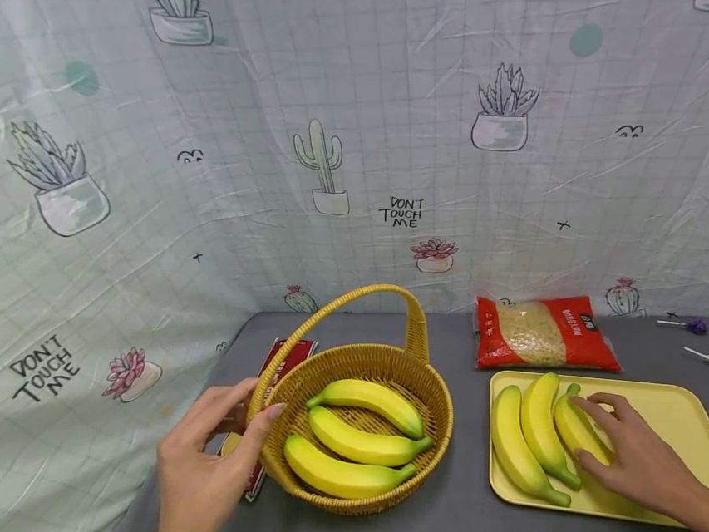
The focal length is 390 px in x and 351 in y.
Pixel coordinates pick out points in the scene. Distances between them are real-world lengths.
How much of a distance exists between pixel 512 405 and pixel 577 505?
0.485ft

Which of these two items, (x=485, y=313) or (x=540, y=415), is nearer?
(x=540, y=415)

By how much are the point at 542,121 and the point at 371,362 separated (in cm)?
46.6

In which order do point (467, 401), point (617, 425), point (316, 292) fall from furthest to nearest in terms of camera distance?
point (316, 292) → point (467, 401) → point (617, 425)

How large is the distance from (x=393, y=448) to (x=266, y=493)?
177 millimetres

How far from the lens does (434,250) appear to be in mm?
680

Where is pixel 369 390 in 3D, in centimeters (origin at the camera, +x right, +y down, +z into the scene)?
(2.3, 20.7, 57.8)

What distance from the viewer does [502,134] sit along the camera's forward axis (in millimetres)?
533

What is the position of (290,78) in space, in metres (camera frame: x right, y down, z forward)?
(-0.081, -0.269, 0.539)

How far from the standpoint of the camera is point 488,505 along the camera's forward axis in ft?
1.468

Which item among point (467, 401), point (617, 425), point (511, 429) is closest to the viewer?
point (617, 425)

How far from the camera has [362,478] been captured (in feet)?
1.569

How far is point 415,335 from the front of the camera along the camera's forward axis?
54.8 cm

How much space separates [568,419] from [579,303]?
28.3 cm

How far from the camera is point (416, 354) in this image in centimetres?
57.1

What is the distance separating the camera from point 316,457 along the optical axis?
1.657ft

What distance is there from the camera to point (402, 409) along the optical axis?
0.546 m

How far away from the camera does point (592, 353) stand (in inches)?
23.25

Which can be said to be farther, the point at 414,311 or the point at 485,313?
the point at 485,313

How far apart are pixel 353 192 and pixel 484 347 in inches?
14.05

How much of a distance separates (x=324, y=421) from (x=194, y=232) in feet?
1.233

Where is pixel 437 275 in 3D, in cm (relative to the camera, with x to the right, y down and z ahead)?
(15.6, 2.0, 71.4)
